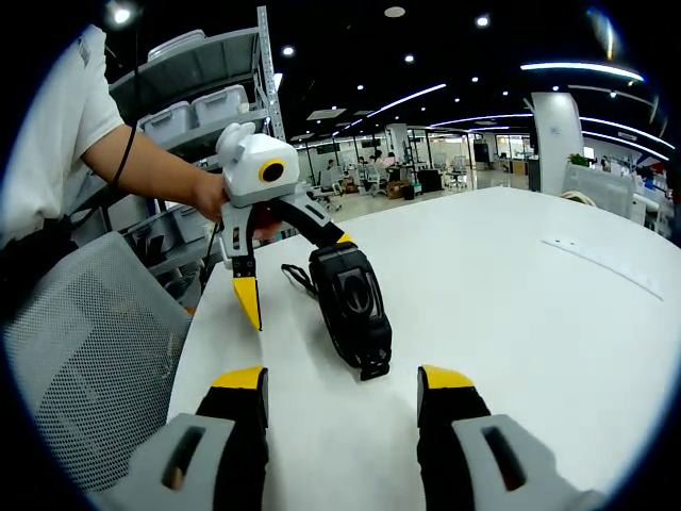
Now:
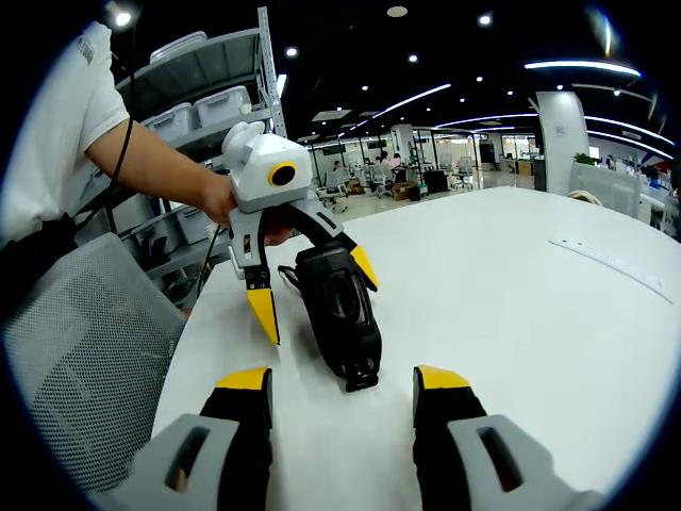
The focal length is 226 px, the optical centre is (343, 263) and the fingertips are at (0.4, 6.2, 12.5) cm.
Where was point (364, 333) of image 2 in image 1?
[376, 326]
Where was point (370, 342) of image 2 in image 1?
[382, 334]
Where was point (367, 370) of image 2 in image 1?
[379, 359]
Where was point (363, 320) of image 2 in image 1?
[375, 314]
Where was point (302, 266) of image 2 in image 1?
[317, 265]
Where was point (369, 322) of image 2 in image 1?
[381, 315]
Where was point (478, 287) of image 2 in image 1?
[475, 284]
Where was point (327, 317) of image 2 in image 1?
[343, 311]
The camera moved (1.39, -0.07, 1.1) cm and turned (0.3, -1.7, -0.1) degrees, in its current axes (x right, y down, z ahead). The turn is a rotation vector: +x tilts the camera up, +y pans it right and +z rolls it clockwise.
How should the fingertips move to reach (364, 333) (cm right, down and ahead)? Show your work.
Match in image 1: (376, 326)
Lens distortion: small
Without the rotation = (376, 326) rotated by (-0.3, 1.7, 0.1) degrees = (383, 328)
Parallax in x = 383 - 364 = 19 px
Pixels from centre = 383 - 343 = 40 px
Depth = (focal length × move right - pixels from centre × move ahead) / parallax = (226 × 1.39 - 40 × 1.1) / 19 = (314.14 - 44) / 19 = 270.14 / 19 = 14.2 cm
Right of the camera ≈ 1.4 cm
Down from the camera ≈ 4.6 cm
From the fingertips = (right, down, depth) - fingertips = (1.4, 4.6, 14.2) - (0.4, 6.2, 12.5) = (1.0, -1.6, 1.7) cm
Between the fingers? no
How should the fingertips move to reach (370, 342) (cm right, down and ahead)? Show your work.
Match in image 1: (382, 334)
Lens distortion: small
Without the rotation = (382, 334) rotated by (-0.3, 1.7, 0.1) degrees = (389, 336)
Parallax in x = 389 - 370 = 19 px
Pixels from centre = 389 - 343 = 46 px
Depth = (focal length × move right - pixels from centre × move ahead) / parallax = (226 × 1.39 - 46 × 1.1) / 19 = (314.14 - 50.6) / 19 = 263.54 / 19 = 13.9 cm
Right of the camera ≈ 1.7 cm
Down from the camera ≈ 5.1 cm
From the fingertips = (right, down, depth) - fingertips = (1.7, 5.1, 13.9) - (0.4, 6.2, 12.5) = (1.3, -1.1, 1.4) cm
Between the fingers? maybe
